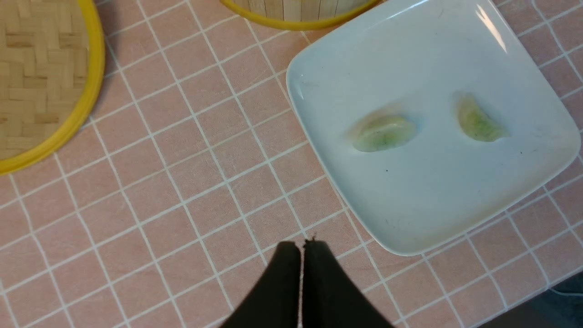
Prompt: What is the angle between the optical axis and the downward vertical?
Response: 9 deg.

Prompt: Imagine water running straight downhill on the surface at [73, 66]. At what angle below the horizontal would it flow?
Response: 12 deg.

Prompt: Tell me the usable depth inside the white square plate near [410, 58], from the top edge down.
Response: 0.015 meters.

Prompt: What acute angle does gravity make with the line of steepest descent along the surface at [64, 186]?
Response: 90 deg.

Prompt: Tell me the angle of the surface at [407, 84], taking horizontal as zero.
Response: 1 deg.

